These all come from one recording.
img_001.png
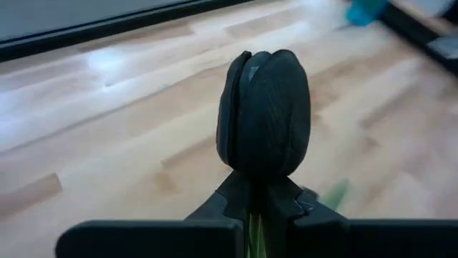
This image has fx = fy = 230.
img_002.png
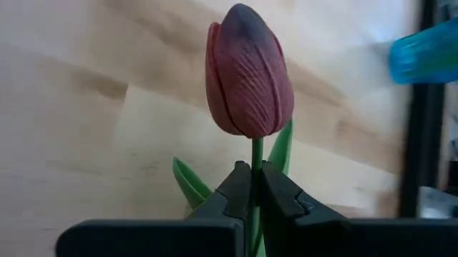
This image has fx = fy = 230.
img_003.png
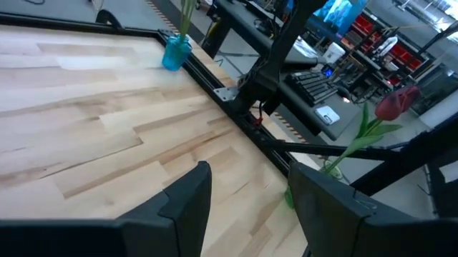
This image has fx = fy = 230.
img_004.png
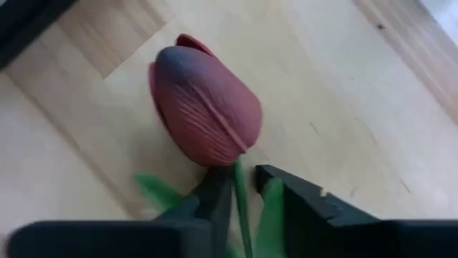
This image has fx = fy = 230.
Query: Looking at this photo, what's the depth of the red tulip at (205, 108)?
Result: 78mm
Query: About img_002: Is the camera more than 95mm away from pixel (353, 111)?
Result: Yes
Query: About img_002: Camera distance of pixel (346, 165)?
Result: 216mm
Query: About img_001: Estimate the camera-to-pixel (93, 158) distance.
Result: 252mm
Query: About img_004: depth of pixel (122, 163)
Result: 105mm
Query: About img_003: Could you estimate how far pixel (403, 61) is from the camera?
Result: 4354mm
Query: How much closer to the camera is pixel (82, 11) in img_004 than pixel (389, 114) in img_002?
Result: 168mm
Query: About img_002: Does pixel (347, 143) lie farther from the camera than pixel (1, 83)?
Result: Yes
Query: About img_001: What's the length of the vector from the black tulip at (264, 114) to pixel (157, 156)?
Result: 206mm
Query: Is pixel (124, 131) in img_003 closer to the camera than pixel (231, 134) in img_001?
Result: No
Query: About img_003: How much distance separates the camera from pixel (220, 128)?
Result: 612mm
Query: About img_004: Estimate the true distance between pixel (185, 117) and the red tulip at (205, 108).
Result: 7mm
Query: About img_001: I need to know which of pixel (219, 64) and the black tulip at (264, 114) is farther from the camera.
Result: Pixel (219, 64)
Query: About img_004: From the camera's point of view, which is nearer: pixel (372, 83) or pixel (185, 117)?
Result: Pixel (185, 117)
